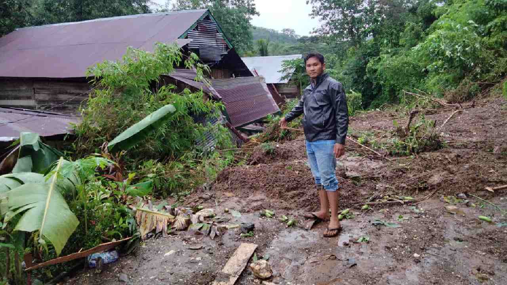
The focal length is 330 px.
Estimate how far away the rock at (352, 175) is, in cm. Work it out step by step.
Endpoints: (344, 173), (361, 177)
Physical size ≈ 25.2 cm
Apparent size = √((361 − 344)² + (177 − 173)²) = 17 px
Distance from the camera = focal length × physical size ÷ apparent size = 330 × 25.2 ÷ 17 = 489.2 cm
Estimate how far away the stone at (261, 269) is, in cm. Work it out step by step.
Endpoints: (249, 267), (271, 267)
Physical size ≈ 18.5 cm
Apparent size = 271 − 249 = 22 px
Distance from the camera = focal length × physical size ÷ apparent size = 330 × 18.5 ÷ 22 = 277.5 cm
